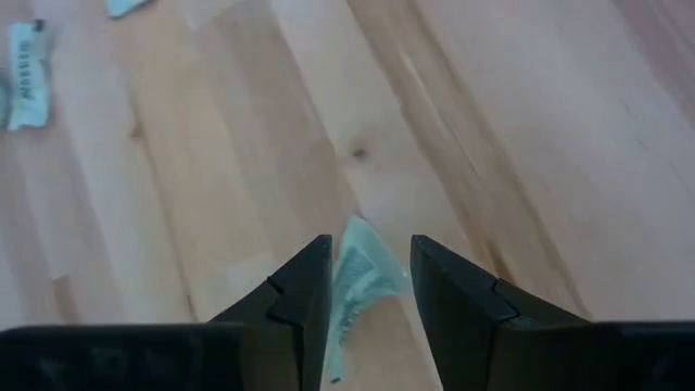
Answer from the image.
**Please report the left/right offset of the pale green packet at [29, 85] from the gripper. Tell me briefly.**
Roughly 188 millimeters to the left.

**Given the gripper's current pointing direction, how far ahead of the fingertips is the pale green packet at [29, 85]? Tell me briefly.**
Approx. 110 millimeters.

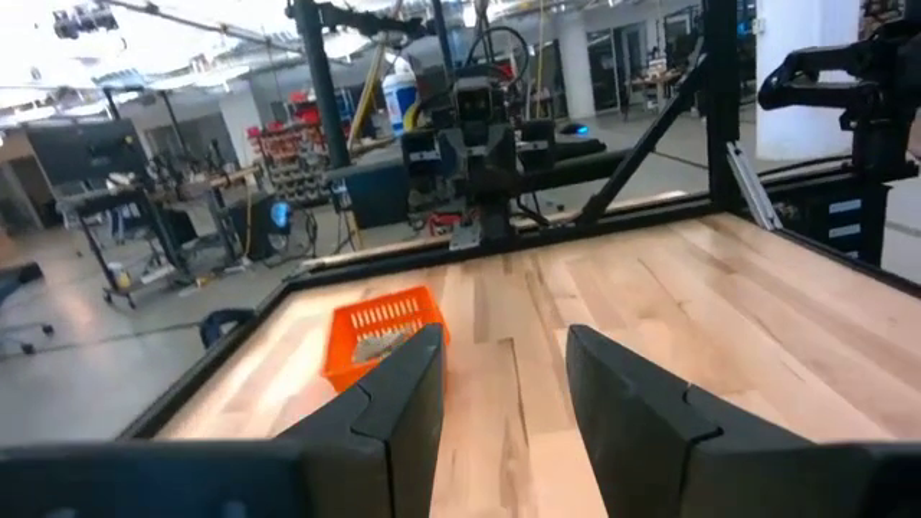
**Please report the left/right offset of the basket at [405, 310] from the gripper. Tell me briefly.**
Roughly 76 millimeters to the left.

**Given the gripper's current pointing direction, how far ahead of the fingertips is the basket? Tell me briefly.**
Approx. 359 millimeters.

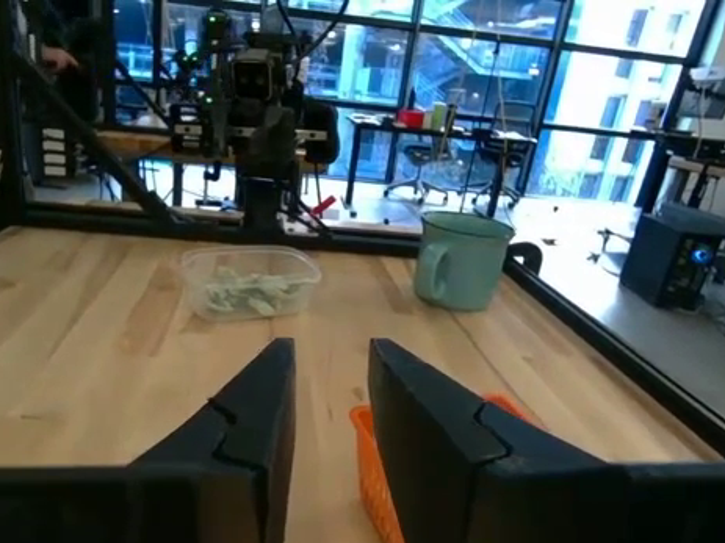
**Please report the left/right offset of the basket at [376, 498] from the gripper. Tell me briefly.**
Roughly 35 millimeters to the right.

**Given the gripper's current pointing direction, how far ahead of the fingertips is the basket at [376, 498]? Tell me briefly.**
Approx. 128 millimeters.

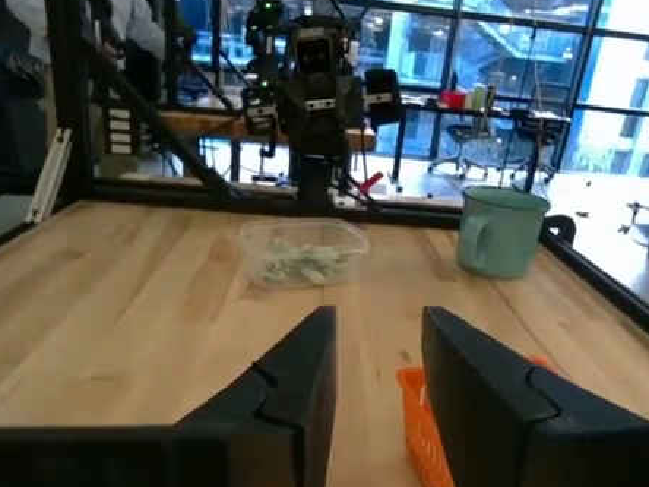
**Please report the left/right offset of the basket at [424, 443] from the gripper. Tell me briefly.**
Roughly 36 millimeters to the right.

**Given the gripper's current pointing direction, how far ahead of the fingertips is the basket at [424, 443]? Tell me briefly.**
Approx. 123 millimeters.

